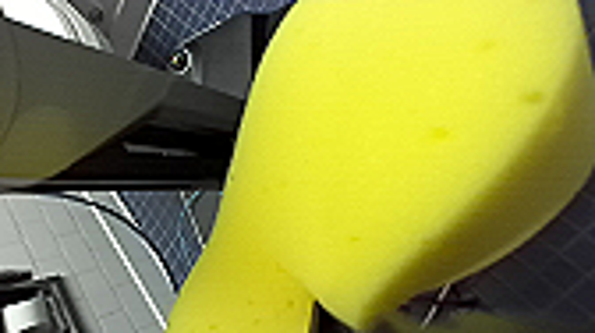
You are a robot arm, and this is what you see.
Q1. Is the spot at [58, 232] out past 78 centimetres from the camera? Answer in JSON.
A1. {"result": true}

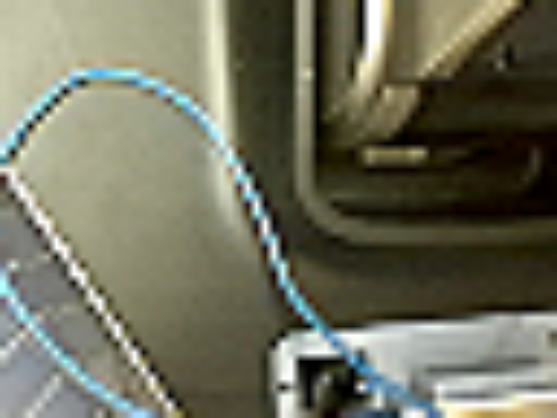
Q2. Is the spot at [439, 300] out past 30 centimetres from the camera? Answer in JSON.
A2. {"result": true}

